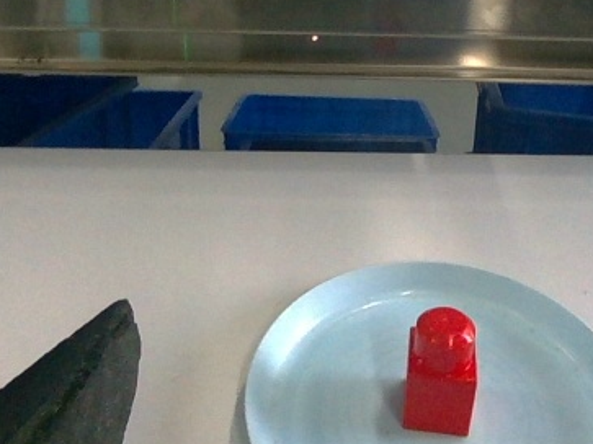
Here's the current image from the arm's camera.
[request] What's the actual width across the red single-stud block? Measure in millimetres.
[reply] 31
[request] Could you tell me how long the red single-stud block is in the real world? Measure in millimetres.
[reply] 61
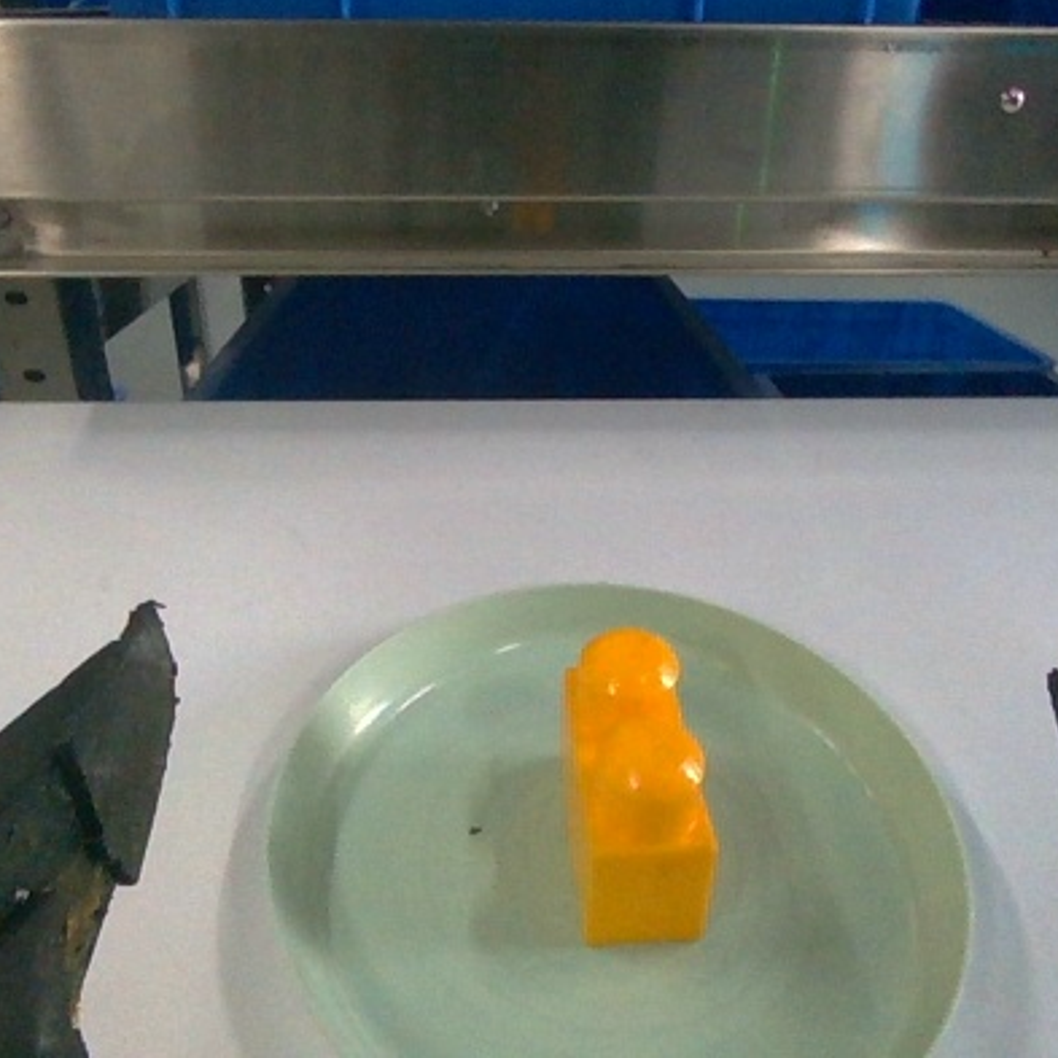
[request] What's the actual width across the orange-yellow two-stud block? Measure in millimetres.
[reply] 35
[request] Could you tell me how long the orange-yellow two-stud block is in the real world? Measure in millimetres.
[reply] 79
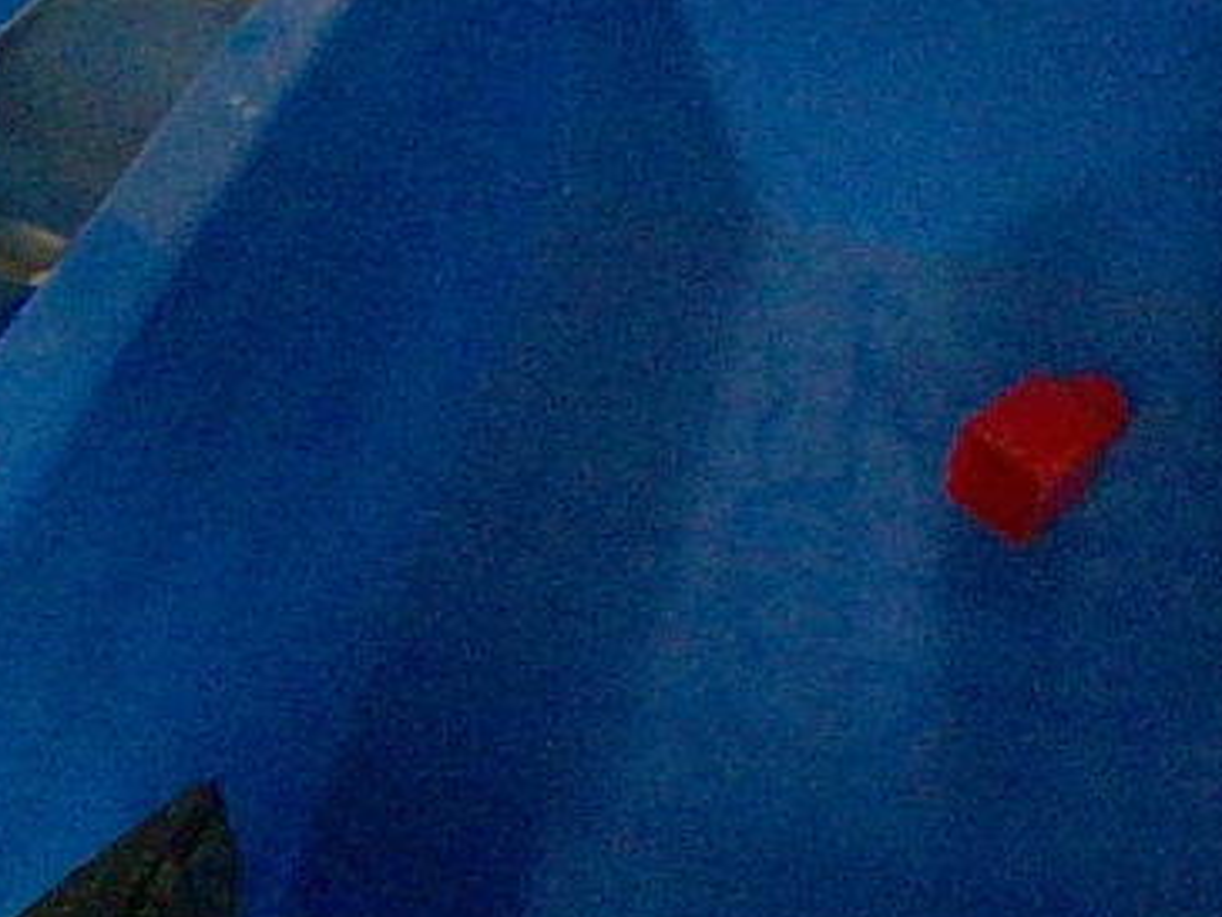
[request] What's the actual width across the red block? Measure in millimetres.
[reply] 60
